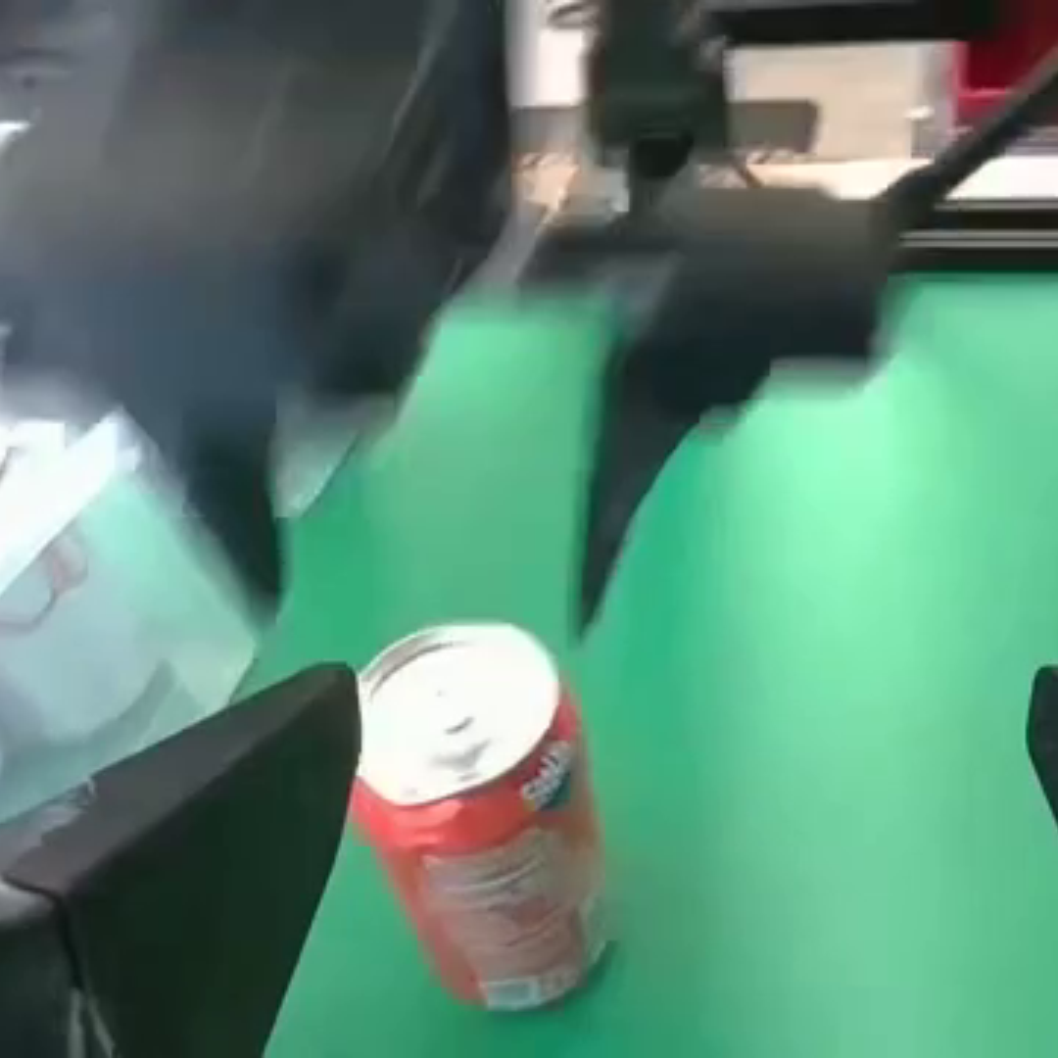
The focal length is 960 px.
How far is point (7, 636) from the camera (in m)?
0.295
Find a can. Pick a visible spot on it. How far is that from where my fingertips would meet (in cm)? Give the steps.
Where the fingertips would meet: pixel (701, 705), depth ≈ 11.0 cm
Can: pixel (483, 809), depth ≈ 22.4 cm
Ahead = object depth - fingertip depth = 22.4 - 11.0 = 11.4 cm
Right of the fingertips ≈ -4.1 cm
Down from the fingertips ≈ 4.5 cm
Distance = √(ahead² + right² + down²) = √(11.4² + (-4.1)² + 4.5²) = 12.9 cm
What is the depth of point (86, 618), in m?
0.318
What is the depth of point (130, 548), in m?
0.329
